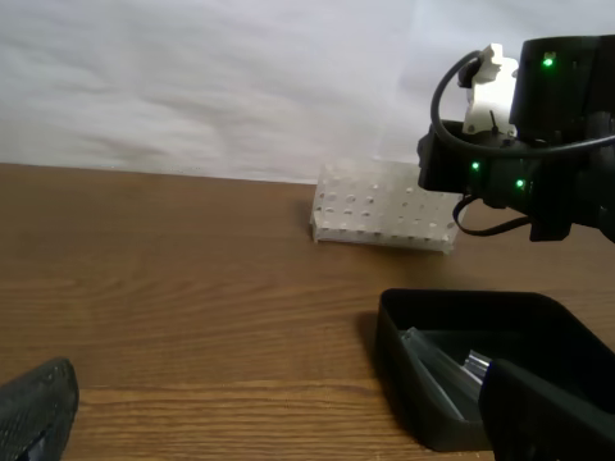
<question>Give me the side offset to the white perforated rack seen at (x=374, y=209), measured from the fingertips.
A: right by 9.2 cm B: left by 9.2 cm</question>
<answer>A</answer>
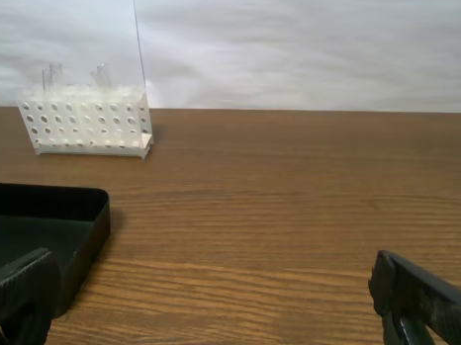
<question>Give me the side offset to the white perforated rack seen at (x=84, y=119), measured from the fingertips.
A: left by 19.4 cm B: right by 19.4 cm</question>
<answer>A</answer>
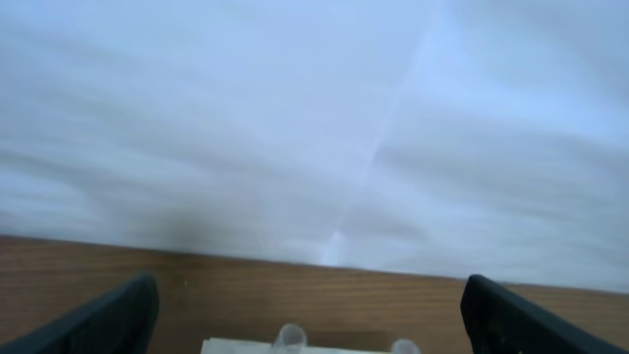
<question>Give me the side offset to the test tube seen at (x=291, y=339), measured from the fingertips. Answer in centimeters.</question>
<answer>left by 1.8 cm</answer>
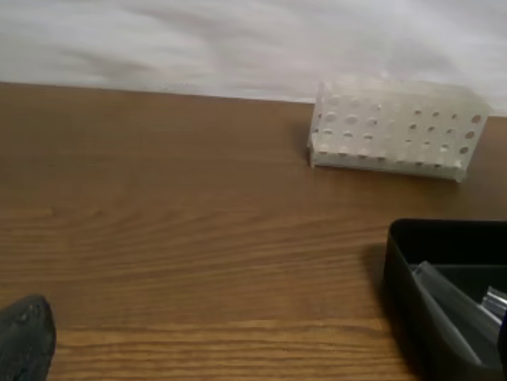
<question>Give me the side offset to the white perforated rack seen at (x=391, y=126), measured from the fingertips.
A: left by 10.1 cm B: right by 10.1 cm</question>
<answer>B</answer>
